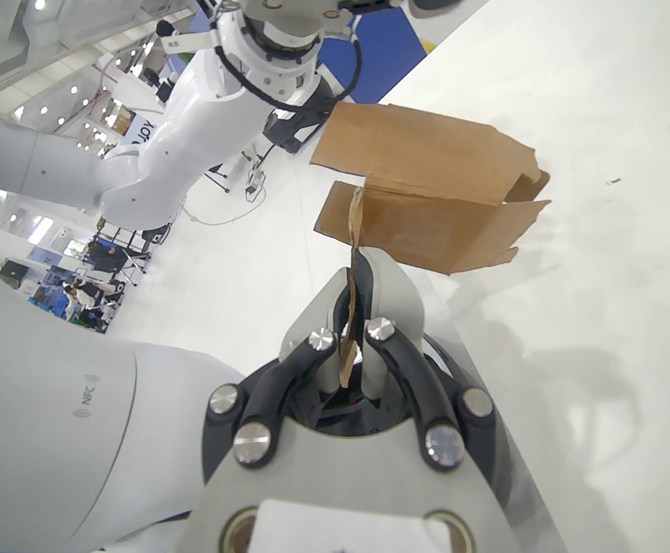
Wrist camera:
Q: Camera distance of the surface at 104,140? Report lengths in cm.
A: Around 458.7 centimetres
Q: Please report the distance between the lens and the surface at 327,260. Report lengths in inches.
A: Around 57.5 inches
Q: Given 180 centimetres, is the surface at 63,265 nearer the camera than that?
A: Nope
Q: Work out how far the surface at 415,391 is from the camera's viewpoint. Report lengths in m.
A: Around 0.069 metres
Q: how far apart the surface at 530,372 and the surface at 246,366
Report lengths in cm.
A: Around 158.4 centimetres
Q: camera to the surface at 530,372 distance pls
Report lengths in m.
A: Around 0.226 metres
